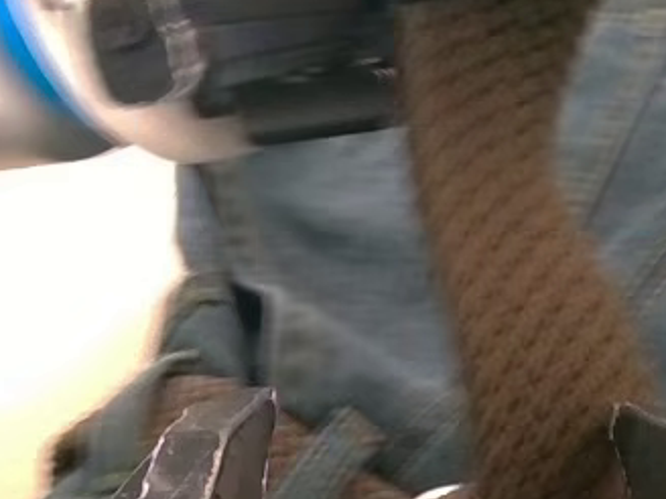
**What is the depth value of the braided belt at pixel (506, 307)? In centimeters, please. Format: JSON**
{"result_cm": 10.4}

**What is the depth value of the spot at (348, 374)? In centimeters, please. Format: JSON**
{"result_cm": 22.3}

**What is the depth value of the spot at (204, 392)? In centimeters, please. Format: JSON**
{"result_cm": 21.4}

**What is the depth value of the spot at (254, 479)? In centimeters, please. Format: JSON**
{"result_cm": 8.6}

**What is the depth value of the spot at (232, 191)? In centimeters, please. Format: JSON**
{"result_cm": 29.7}

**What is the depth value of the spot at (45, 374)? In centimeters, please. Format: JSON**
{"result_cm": 32.1}

